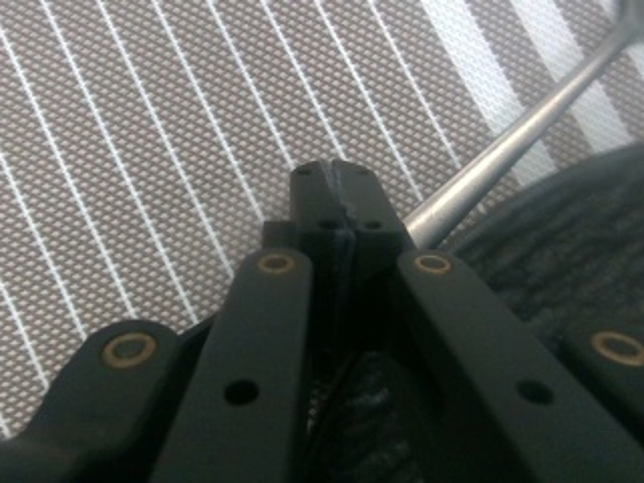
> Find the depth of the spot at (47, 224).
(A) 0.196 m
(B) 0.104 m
(B) 0.104 m
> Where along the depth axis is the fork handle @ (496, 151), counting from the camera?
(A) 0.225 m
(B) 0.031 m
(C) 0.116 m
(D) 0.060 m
(C) 0.116 m
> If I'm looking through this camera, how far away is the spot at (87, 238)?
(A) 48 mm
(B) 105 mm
(B) 105 mm
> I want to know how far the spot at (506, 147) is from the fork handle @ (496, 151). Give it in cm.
0.3 cm
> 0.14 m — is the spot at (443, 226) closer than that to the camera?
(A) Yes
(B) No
(A) Yes
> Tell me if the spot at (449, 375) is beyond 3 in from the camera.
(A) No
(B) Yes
(A) No
